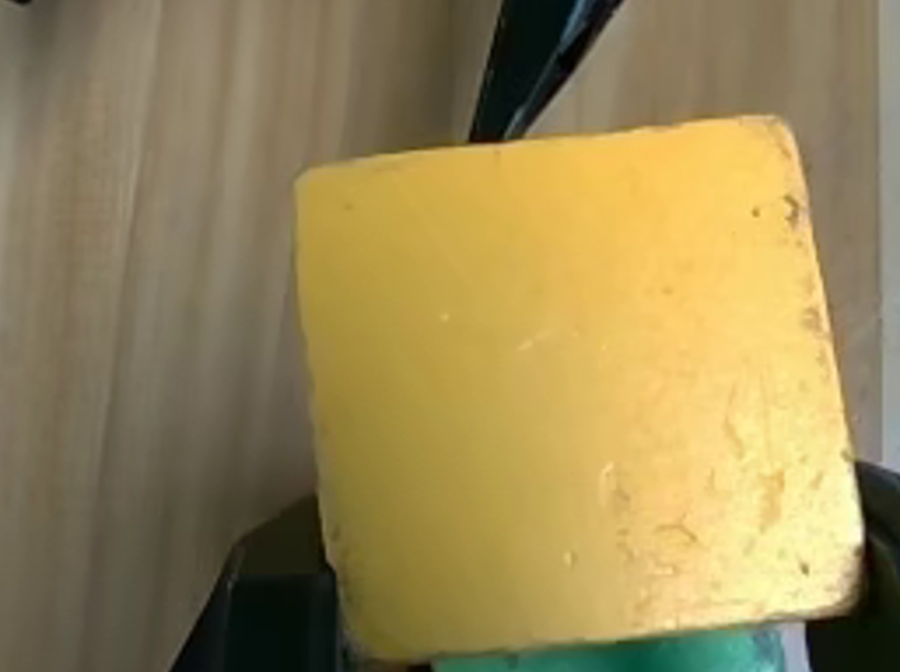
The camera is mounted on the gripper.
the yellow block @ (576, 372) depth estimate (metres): 0.11
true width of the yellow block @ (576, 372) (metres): 0.04
